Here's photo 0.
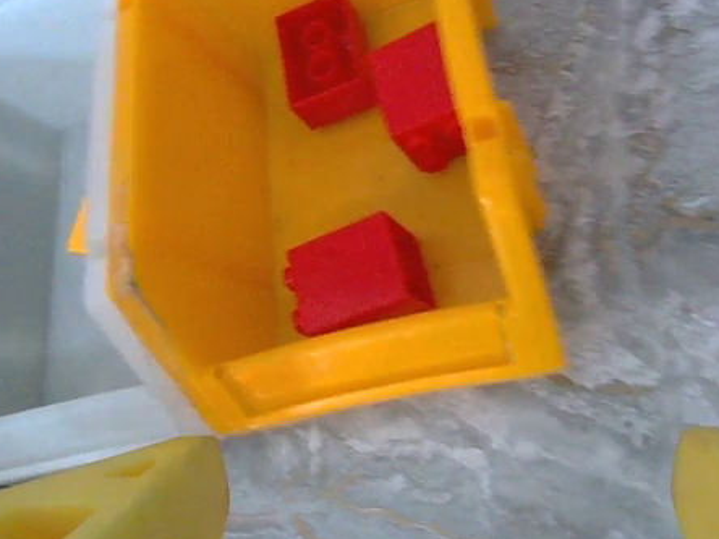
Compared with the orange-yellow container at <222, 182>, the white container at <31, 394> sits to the left in the photo.
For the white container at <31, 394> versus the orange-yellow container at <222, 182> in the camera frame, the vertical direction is down.
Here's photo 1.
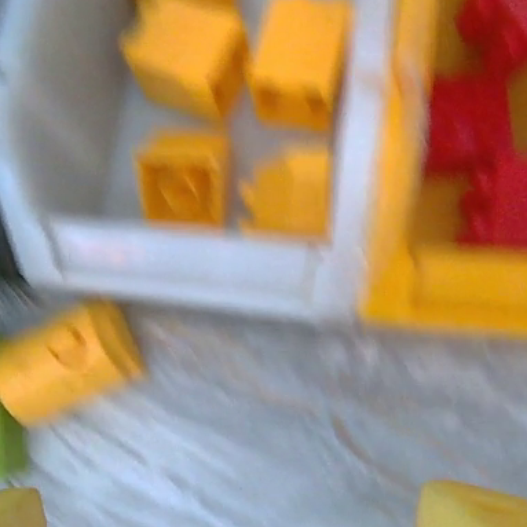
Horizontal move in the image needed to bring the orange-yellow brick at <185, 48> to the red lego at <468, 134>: right.
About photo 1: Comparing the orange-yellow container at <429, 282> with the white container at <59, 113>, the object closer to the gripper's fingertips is the orange-yellow container.
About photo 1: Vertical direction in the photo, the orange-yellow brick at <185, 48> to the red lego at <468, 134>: down.
